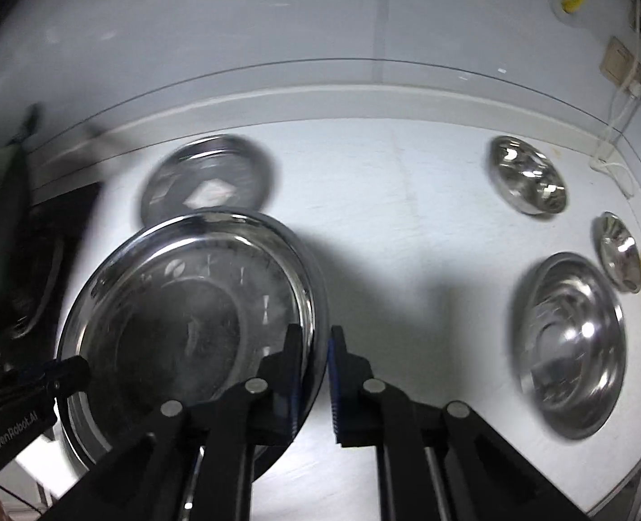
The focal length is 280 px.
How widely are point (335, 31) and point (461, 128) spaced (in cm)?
21.3

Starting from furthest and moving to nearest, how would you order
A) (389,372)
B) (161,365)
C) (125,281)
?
(389,372) → (125,281) → (161,365)

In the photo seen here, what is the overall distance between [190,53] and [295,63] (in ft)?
0.478

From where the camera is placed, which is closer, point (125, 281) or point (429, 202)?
point (125, 281)

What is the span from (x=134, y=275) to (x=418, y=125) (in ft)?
1.172

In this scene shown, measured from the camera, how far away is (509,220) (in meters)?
0.240

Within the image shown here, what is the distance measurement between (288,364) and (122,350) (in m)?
0.124

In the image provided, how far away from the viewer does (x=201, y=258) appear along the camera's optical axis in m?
0.157

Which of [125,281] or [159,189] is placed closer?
[125,281]

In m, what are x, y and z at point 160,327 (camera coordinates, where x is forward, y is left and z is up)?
(0.138, 0.095, -0.040)

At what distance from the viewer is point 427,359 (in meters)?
0.189

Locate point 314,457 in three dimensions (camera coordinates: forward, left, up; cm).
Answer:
(16.0, 0.3, -14.4)

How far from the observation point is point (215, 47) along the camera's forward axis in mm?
251

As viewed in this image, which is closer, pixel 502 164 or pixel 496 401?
pixel 496 401

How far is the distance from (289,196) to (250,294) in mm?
143

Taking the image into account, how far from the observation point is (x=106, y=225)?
0.873 ft

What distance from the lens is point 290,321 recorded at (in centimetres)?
13.3

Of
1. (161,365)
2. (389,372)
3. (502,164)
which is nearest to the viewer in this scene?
(161,365)

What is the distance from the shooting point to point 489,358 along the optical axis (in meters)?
0.183

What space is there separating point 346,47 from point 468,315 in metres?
0.336

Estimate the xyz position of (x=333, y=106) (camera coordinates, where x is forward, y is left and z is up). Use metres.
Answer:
(0.327, -0.019, 0.211)

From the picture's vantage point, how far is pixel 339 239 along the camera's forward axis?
9.34 inches

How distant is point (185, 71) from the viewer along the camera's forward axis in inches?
10.86
